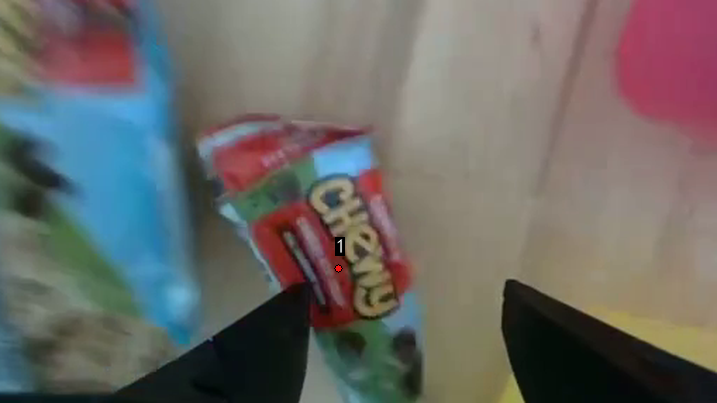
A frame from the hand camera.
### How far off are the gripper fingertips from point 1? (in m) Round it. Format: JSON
{"answer_m": 0.02}

